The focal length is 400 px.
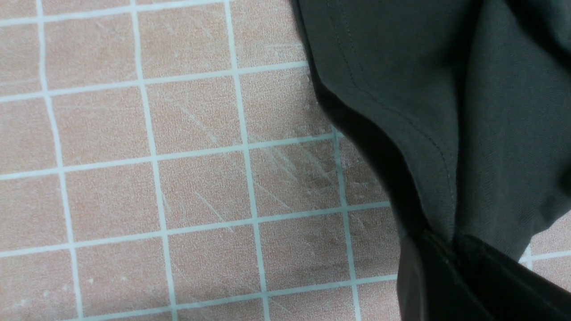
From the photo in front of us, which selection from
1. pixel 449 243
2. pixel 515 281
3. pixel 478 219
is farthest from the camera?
pixel 478 219

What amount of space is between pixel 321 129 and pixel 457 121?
6.8 centimetres

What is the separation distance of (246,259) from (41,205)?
11.0 centimetres

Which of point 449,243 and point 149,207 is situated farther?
point 149,207

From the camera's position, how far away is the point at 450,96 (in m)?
0.205

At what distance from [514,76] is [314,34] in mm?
104

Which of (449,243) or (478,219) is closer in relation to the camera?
(449,243)

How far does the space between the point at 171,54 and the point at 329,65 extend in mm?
83

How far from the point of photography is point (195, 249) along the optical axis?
0.216 m

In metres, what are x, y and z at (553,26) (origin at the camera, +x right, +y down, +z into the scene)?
(0.135, -0.070, 0.204)

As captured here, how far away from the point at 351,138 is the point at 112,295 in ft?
0.492

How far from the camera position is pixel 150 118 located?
213mm

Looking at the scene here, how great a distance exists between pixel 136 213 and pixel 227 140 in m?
0.062

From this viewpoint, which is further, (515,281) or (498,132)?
(498,132)

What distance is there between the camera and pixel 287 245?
0.217 m

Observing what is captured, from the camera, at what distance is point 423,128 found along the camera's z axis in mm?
193

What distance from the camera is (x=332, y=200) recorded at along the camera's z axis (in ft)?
0.714

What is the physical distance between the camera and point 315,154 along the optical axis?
21.7cm

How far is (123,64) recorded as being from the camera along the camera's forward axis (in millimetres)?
212

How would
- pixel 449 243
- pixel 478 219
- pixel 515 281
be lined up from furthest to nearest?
pixel 478 219
pixel 449 243
pixel 515 281

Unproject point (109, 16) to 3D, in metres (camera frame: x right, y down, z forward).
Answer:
(-0.093, -0.078, 0.211)

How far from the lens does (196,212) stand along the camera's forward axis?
8.47 inches

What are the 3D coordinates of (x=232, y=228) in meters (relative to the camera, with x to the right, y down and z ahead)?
(-0.029, 0.034, 0.216)
